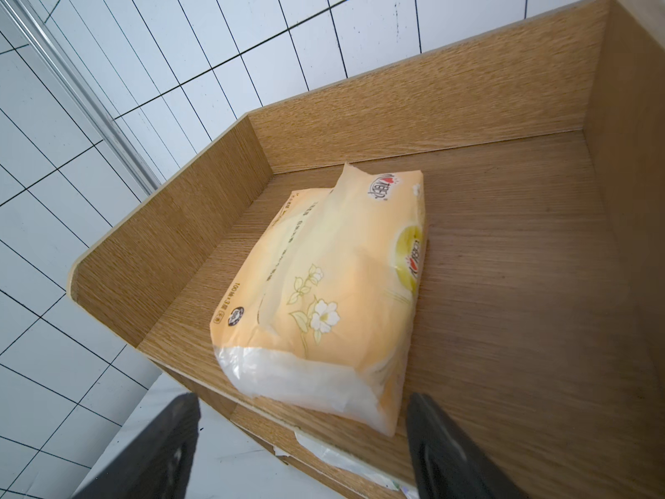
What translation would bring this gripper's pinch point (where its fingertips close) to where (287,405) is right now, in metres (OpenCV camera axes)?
(-0.016, 0.030, 0.059)

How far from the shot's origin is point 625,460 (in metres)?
0.108

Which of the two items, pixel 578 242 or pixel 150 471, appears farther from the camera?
pixel 578 242

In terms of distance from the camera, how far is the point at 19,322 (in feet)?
1.468

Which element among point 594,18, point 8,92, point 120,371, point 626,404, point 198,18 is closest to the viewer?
point 626,404

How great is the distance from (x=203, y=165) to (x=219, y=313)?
0.183m

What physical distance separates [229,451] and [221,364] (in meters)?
0.449

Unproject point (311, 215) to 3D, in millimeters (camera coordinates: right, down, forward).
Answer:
(-14, -20, 173)

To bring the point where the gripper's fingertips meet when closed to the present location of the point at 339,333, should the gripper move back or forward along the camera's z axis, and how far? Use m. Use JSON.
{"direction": "forward", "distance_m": 0.022}

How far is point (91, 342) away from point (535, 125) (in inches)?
31.14

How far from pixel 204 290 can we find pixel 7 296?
0.490 metres

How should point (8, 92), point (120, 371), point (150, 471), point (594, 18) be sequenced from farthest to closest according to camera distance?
point (120, 371) → point (8, 92) → point (594, 18) → point (150, 471)

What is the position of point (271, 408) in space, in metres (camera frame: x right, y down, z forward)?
(-0.035, 0.084, 0.155)

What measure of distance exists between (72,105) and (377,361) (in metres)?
0.728

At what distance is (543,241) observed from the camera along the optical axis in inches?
6.83

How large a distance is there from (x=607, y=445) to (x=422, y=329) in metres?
0.074

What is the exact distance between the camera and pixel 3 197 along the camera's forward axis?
0.425m

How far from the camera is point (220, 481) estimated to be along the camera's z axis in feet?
1.439

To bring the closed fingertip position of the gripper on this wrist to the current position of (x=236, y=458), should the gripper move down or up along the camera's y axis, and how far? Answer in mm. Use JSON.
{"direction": "down", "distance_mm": 279}

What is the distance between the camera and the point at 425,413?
0.292 ft

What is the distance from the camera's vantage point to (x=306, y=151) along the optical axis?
33.5cm

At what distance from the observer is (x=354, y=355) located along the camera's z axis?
0.112 meters

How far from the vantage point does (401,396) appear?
129 millimetres

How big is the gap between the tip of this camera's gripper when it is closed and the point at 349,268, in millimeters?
60

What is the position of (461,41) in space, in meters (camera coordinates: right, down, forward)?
(0.098, -0.149, 0.226)

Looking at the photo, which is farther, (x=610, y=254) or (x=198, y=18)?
(x=198, y=18)

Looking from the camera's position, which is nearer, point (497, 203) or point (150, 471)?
point (150, 471)
